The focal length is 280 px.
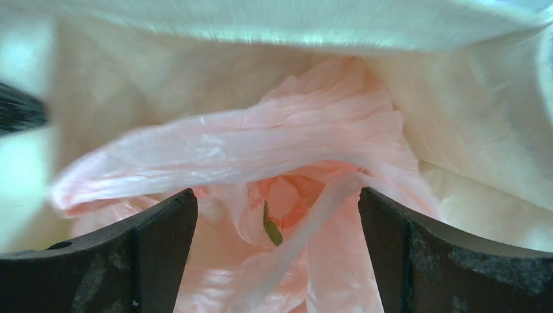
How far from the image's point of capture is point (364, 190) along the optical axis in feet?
0.477

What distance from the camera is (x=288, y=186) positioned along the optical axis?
192mm

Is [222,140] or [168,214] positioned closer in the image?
[168,214]

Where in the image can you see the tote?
[496,130]

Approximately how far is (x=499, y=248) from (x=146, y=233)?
10.4 centimetres

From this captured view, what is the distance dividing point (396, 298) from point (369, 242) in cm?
3.4

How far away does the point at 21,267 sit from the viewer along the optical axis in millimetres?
49

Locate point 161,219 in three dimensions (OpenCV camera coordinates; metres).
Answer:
(-0.044, 0.022, 0.106)

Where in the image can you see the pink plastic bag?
[261, 144]

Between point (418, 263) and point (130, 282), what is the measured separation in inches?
3.47

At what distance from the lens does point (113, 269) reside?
0.248 feet

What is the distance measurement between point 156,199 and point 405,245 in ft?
0.480

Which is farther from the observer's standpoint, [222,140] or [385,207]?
[222,140]

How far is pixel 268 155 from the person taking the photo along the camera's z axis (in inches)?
6.70

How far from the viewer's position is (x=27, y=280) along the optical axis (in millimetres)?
51

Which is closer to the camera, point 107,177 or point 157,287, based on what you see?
point 157,287

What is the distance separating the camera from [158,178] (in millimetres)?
164

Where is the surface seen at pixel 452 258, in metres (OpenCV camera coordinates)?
(0.043, 0.025, 0.069)

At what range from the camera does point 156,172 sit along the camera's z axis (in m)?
0.164
